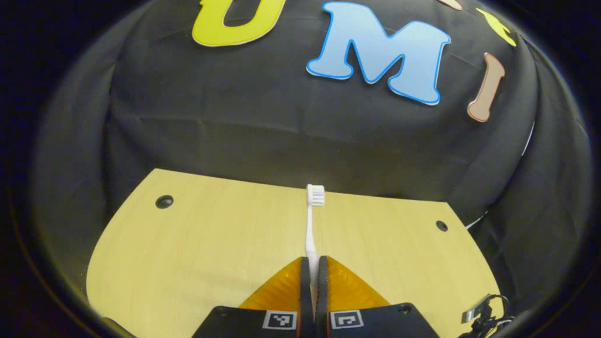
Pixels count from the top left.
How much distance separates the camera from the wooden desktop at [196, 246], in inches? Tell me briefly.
The wooden desktop at [196, 246] appears at a camera distance of 12.9 inches.
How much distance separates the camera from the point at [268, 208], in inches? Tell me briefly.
The point at [268, 208] appears at a camera distance of 18.8 inches.
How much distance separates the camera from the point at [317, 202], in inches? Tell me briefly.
The point at [317, 202] appears at a camera distance of 6.6 inches.
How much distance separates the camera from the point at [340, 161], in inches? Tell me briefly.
The point at [340, 161] appears at a camera distance of 21.0 inches.
